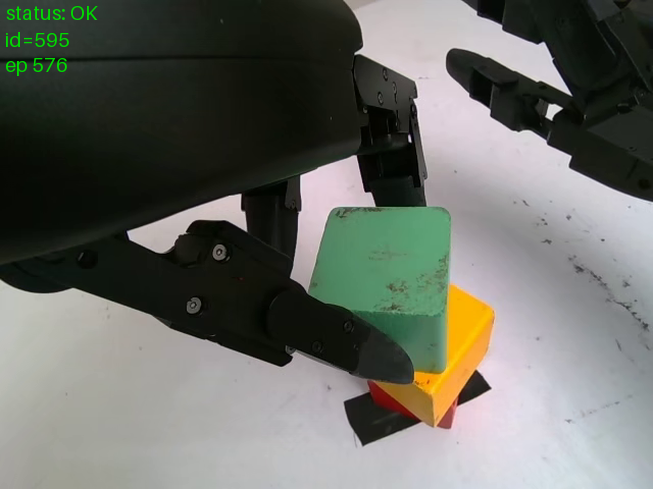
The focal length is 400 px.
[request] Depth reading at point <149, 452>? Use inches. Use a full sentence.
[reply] The z-distance from the camera to point <149, 452> is 9.6 inches.
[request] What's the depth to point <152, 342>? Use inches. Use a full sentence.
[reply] Point <152, 342> lies at roughly 11.1 inches from the camera.
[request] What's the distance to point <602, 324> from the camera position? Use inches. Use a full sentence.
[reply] The picture puts point <602, 324> at a depth of 9.0 inches.
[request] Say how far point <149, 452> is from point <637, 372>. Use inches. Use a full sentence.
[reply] The real-world distance between point <149, 452> and point <637, 372> is approximately 11.1 inches.
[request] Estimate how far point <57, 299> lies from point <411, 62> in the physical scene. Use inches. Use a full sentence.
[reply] Going straight from point <411, 62> to point <57, 299> covers 14.6 inches.
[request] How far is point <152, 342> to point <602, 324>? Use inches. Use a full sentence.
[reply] The distance of point <152, 342> from point <602, 324> is about 11.3 inches.
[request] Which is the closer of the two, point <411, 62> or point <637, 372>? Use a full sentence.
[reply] For point <411, 62> versus point <637, 372>, closer to the camera is point <637, 372>.
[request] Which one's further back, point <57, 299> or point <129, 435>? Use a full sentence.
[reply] As for point <57, 299> and point <129, 435>, the farther away is point <57, 299>.
